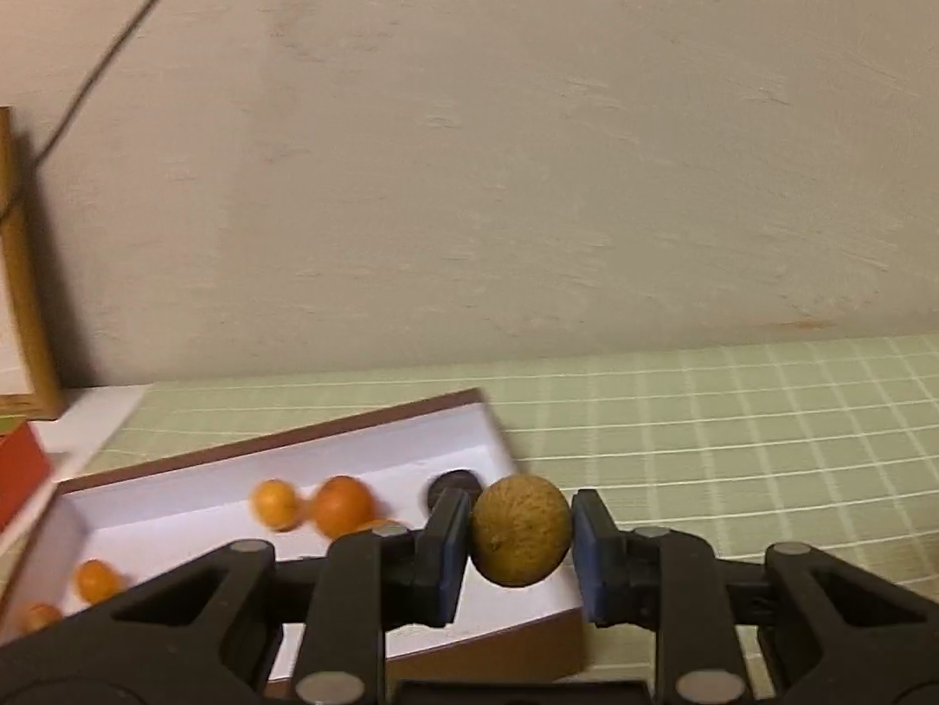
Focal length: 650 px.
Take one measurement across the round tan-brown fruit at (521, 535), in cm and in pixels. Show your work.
True size ≈ 2.7 cm
Edge pixels: (521, 473), (521, 587)
Apparent size = 587 - 473 = 114 px
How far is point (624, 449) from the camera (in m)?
0.431
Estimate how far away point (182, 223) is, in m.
0.560
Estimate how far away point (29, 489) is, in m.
0.438
